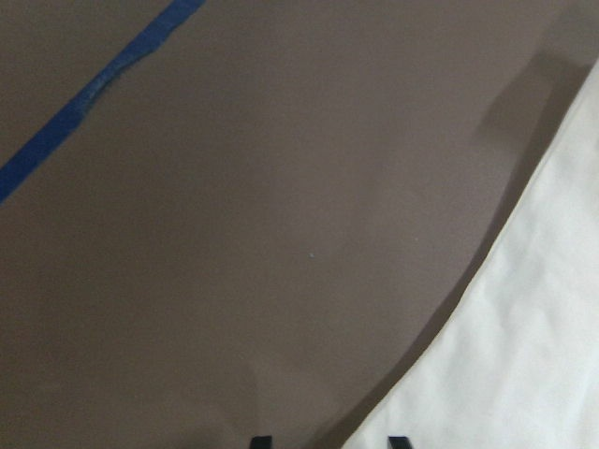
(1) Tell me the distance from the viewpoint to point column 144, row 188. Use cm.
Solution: Estimated at 17.6 cm.
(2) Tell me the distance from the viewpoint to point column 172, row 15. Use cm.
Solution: Estimated at 18.6 cm.
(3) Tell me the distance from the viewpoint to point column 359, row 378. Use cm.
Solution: Estimated at 17.6 cm.
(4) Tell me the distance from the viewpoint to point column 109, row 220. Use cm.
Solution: Estimated at 17.3 cm.
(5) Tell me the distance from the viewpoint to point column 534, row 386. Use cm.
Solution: Estimated at 18.0 cm.
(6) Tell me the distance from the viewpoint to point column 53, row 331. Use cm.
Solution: Estimated at 16.5 cm.
